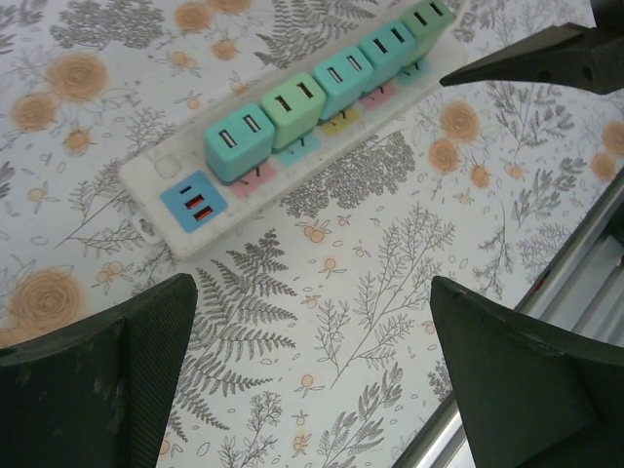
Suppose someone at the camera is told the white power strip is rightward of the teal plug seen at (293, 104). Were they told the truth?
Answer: no
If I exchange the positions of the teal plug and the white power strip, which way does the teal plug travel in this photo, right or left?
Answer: left
